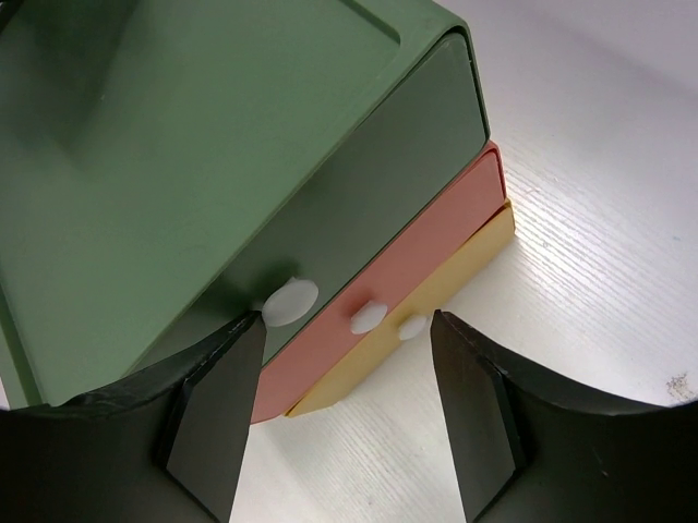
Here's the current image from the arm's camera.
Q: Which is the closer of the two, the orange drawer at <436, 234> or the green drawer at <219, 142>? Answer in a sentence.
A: Checking the orange drawer at <436, 234> against the green drawer at <219, 142>, the one with less depth is the green drawer.
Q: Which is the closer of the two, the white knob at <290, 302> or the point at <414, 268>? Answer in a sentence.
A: Checking the white knob at <290, 302> against the point at <414, 268>, the one with less depth is the white knob at <290, 302>.
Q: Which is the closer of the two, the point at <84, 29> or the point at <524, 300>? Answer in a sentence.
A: Checking the point at <84, 29> against the point at <524, 300>, the one with less depth is the point at <84, 29>.
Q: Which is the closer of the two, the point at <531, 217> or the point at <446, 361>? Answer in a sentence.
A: Checking the point at <531, 217> against the point at <446, 361>, the one with less depth is the point at <446, 361>.
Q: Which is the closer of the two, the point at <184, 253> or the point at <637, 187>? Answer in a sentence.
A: Checking the point at <184, 253> against the point at <637, 187>, the one with less depth is the point at <184, 253>.
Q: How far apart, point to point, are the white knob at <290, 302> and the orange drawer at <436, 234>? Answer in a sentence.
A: distance from the white knob at <290, 302> to the orange drawer at <436, 234> is roughly 8.8 cm
